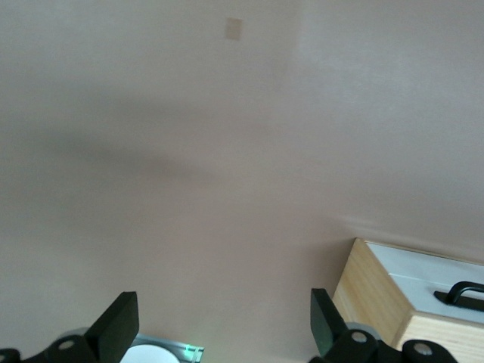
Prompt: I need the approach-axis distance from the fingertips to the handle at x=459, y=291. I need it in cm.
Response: 24.6cm

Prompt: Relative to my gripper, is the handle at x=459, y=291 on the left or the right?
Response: right

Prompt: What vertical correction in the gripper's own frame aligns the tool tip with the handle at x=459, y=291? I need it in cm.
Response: down 11.3cm

